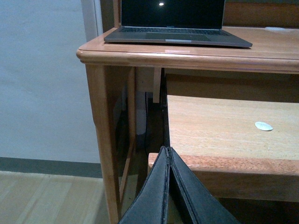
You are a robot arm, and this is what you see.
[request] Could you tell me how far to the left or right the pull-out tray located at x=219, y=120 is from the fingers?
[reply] Right 104 mm
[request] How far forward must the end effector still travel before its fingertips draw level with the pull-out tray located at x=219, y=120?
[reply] 173 mm
